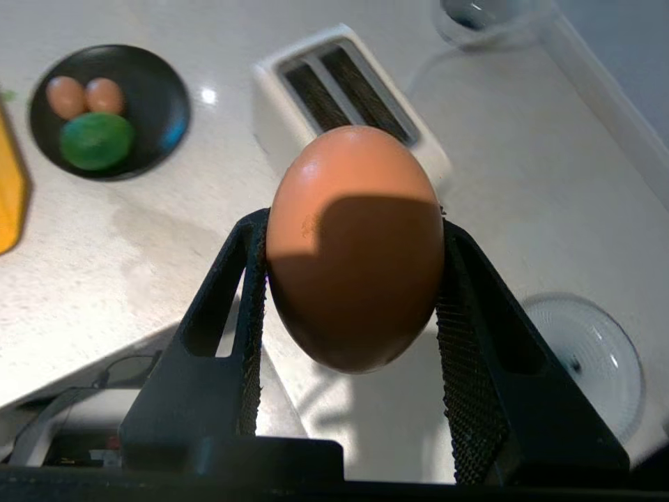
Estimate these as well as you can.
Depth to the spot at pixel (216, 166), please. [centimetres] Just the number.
58.4
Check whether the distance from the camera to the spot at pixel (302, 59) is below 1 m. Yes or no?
Yes
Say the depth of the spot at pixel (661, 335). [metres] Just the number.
0.574
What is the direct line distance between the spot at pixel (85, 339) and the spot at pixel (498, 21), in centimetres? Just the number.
70.8
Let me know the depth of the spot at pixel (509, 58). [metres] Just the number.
0.687
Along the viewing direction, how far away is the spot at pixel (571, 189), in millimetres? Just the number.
627
